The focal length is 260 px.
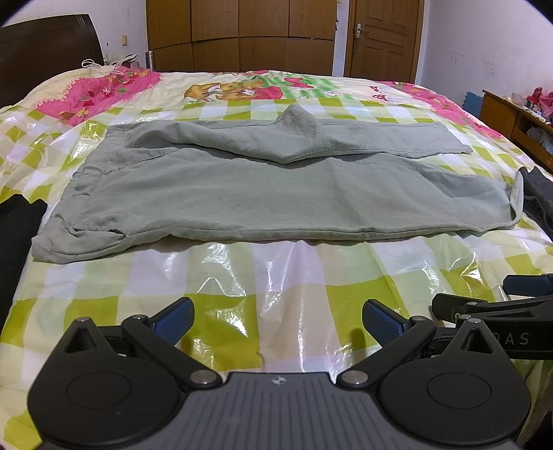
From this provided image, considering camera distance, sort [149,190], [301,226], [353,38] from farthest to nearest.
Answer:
[353,38] → [149,190] → [301,226]

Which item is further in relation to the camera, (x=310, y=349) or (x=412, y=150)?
(x=412, y=150)

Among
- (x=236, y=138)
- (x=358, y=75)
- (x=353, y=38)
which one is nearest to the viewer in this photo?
(x=236, y=138)

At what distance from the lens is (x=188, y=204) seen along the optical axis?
251 mm

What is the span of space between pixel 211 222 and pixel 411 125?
50.4 cm

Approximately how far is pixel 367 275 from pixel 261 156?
7.71 inches

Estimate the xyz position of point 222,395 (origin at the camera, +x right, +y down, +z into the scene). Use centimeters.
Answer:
(-1.4, 3.7, 5.3)

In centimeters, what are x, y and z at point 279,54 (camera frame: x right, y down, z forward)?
(1.3, -159.3, 178.8)

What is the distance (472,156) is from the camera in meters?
0.394

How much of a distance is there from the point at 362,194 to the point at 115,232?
0.844 ft

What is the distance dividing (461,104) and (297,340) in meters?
2.679

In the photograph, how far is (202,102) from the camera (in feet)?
1.814

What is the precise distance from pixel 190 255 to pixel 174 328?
97 millimetres

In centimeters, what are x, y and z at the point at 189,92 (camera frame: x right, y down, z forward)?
(-28.1, -47.0, 68.7)

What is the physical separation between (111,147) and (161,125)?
113mm

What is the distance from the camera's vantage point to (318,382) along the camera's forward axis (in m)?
0.058

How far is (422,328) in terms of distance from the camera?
81mm

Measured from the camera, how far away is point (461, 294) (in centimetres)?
17.3

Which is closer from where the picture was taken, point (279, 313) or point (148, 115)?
point (279, 313)

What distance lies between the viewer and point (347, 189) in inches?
10.56

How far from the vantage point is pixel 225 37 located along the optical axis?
1.641 m

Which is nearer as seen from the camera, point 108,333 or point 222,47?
point 108,333

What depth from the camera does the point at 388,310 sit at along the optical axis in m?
0.116
